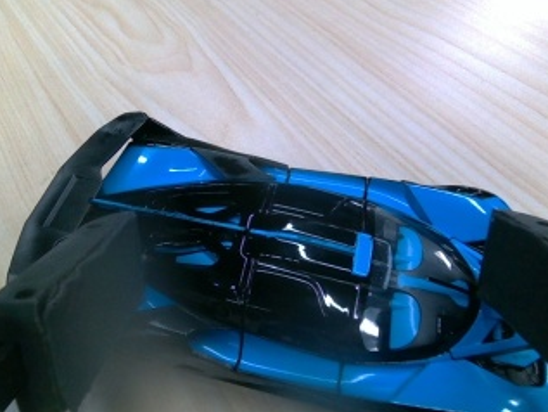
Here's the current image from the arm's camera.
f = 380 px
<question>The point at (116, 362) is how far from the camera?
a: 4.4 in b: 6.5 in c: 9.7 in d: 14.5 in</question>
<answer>a</answer>
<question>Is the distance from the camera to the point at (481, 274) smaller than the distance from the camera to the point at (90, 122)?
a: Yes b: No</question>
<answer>a</answer>
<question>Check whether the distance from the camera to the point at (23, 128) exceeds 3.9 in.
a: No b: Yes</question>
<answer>b</answer>
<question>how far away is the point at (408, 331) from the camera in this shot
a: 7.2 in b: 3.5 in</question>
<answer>b</answer>
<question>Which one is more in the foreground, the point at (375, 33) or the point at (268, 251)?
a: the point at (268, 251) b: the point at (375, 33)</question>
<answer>a</answer>
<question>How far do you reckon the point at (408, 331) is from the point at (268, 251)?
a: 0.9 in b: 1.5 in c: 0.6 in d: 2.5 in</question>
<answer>b</answer>
